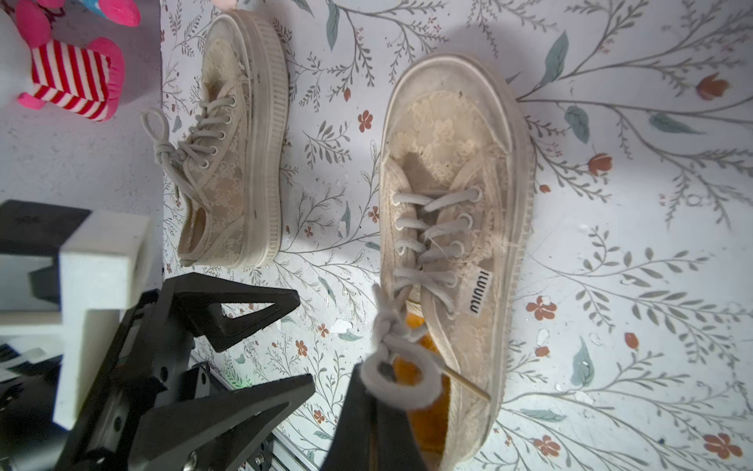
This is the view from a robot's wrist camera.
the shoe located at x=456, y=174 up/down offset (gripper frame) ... Up by 5 cm.
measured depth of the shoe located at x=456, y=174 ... 16 cm.
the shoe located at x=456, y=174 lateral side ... Right.
